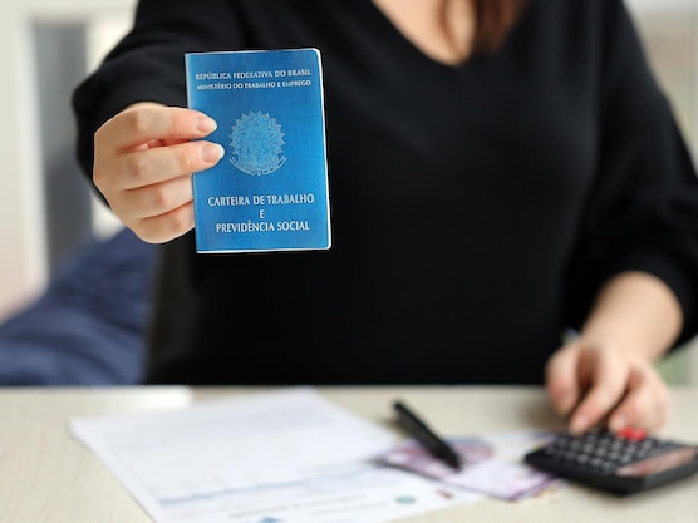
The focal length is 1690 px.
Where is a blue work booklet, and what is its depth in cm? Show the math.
Location: (261, 152)
Opposite edges: (256, 52), (266, 250)
Span in pixels = sqrt((266 - 256)**2 + (250 - 52)**2) = 198 px
Actual span ~ 11.8 cm
Distance = focal length * actual span / span in pixels = 1690 * 11.8 / 198 = 100.7 cm
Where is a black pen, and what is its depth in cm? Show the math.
Location: (426, 435)
Opposite edges: (393, 404), (460, 468)
Span in pixels = sqrt((460 - 393)**2 + (468 - 404)**2) = 93 px
Actual span ~ 7.3 cm
Distance = focal length * actual span / span in pixels = 1690 * 7.3 / 93 = 132.7 cm
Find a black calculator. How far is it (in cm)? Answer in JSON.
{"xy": [624, 459], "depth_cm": 126.2}
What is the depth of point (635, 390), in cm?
138.7
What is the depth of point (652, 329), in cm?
156.6
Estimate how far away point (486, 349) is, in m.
1.601
